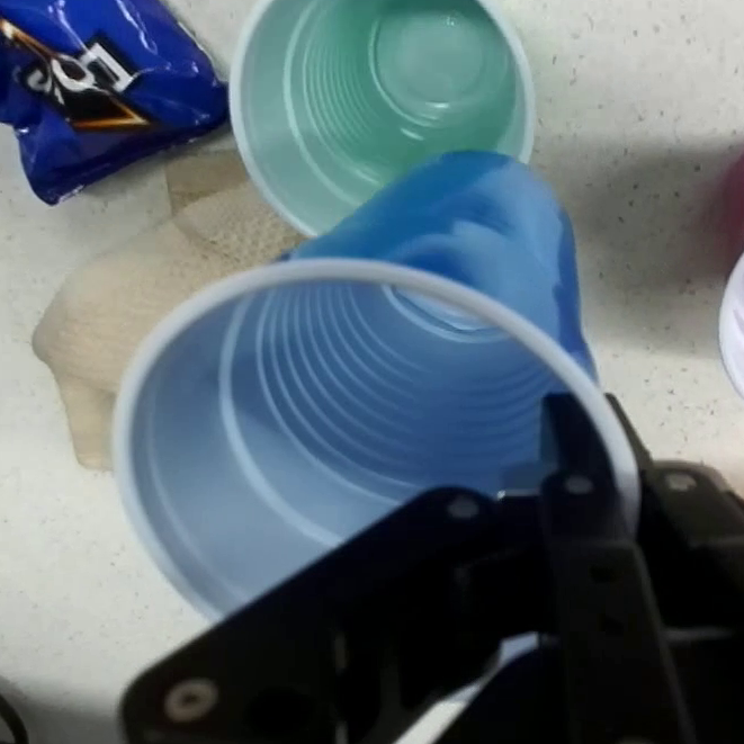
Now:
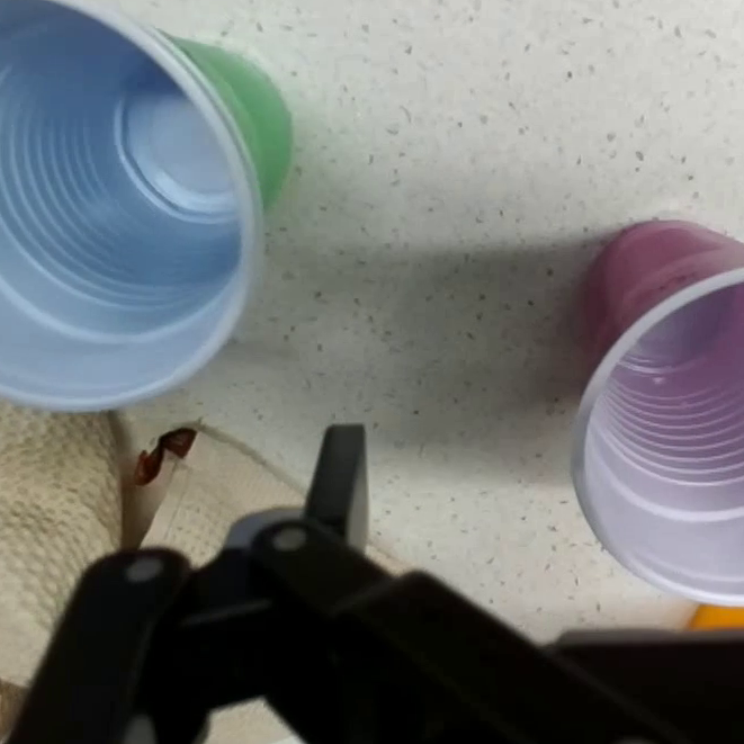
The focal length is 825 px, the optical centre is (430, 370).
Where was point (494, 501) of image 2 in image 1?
[623, 364]
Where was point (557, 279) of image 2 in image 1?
[703, 175]
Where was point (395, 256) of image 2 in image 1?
[565, 146]
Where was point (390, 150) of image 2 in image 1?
[572, 53]
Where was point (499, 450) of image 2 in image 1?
[632, 321]
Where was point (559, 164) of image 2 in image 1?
[719, 73]
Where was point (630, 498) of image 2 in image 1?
out of view
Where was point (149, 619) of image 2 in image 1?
on the gripper
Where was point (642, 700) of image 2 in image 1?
on the gripper
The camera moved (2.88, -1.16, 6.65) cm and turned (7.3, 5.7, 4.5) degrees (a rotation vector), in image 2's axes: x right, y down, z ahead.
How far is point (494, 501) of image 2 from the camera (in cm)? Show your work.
Same point in image 1: (623, 364)
Lens distortion: small
Corrected for the turn = (623, 364) rotated by (-7.3, -5.7, -4.5) degrees = (542, 457)
Disparity in x = 542 − 494 = 48 px
Pixels from centre = 542 − 430 = 112 px
Depth = (focal length × move right − pixels from centre × move ahead) / disparity = (825 × 2.88 − 112 × 6.65) / 48 = (2376 − 744.8) / 48 = 1631.2 / 48 = 34.0 cm
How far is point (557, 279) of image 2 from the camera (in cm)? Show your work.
Same point in image 1: (703, 175)
Lens distortion: small
Corrected for the turn = (703, 175) rotated by (-7.3, -5.7, -4.5) degrees = (598, 270)
Disparity in x = 598 − 557 = 41 px
Pixels from centre = 598 − 430 = 168 px
Depth = (focal length × move right − pixels from centre × move ahead) / disparity = (825 × 2.88 − 168 × 6.65) / 41 = (2376 − 1117.2) / 41 = 1258.8 / 41 = 30.7 cm
